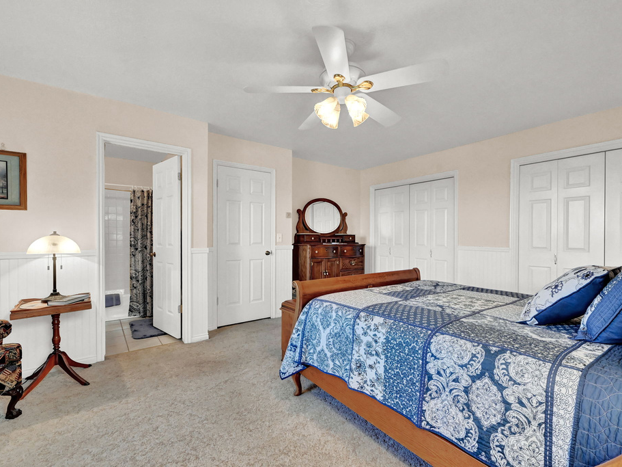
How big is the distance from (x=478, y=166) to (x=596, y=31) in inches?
89.0

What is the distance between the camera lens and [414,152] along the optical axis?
453 centimetres

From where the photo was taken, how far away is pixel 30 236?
98.8 inches

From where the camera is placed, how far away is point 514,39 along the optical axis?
194 centimetres

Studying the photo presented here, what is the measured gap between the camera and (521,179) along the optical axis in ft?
12.0

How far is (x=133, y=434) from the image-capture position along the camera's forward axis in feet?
5.86

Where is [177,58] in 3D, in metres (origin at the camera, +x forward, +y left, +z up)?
(2.19, 0.95, 1.25)

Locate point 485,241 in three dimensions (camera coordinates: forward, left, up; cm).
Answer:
(399, -227, -10)

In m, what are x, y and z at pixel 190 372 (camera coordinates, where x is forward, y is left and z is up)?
(2.58, 1.01, -1.16)

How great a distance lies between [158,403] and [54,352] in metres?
1.05

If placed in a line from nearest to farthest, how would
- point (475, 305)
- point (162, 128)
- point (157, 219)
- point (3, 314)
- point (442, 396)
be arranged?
point (442, 396) → point (475, 305) → point (3, 314) → point (162, 128) → point (157, 219)

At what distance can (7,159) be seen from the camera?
2418mm

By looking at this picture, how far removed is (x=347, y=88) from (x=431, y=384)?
1.83m

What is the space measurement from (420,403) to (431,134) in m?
3.22

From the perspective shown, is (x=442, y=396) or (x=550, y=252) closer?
(x=442, y=396)

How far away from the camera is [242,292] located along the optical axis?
13.3 feet

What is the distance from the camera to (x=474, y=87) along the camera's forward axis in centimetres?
255

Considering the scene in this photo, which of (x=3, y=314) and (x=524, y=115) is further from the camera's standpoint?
(x=524, y=115)

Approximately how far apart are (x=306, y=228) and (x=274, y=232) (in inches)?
31.0

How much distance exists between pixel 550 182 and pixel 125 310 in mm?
5696

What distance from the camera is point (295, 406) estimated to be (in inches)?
81.4

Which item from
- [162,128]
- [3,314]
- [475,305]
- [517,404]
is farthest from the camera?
[162,128]
